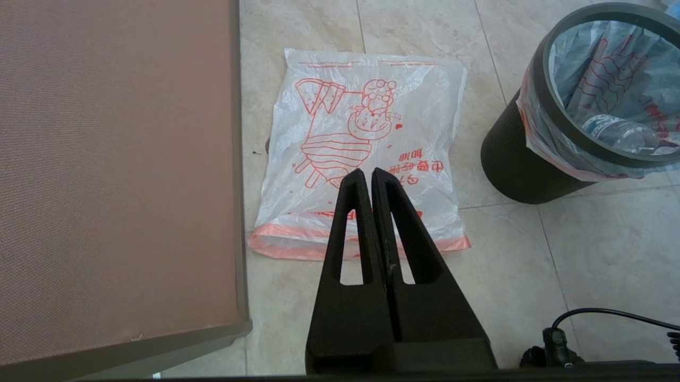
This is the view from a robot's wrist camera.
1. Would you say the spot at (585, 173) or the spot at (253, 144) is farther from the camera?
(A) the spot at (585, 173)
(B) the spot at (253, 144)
B
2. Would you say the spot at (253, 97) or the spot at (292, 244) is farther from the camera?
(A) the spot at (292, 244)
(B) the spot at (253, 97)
B
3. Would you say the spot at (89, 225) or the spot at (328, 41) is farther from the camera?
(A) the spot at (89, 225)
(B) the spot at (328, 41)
B
